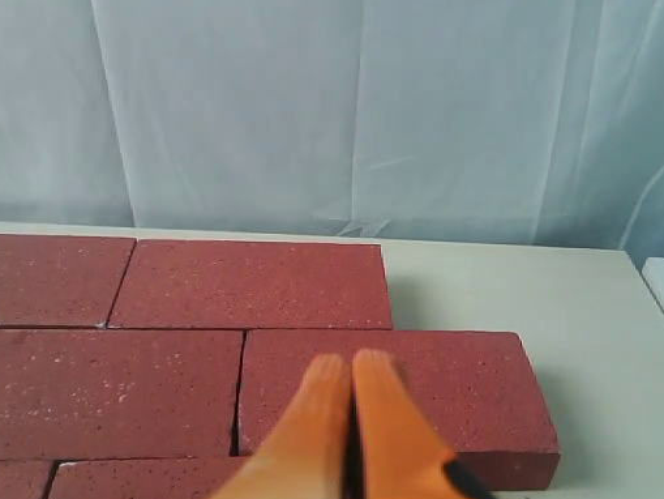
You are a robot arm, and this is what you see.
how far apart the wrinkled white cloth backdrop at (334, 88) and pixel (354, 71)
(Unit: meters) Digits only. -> 0.027
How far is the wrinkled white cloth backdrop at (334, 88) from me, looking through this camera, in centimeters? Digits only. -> 64.9
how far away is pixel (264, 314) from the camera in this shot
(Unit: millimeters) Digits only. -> 563
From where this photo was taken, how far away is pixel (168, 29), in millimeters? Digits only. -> 617
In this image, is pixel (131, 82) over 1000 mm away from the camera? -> No.
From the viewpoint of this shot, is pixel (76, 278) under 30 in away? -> Yes.
